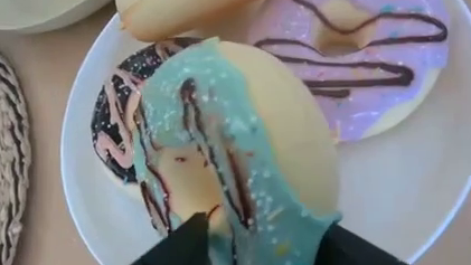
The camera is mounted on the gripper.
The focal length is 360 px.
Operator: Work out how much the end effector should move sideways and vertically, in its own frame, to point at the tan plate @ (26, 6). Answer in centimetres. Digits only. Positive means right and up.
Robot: [-15.4, 8.1]
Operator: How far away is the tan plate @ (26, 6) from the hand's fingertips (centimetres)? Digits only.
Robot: 26.5
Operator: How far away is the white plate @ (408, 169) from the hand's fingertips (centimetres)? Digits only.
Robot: 7.4
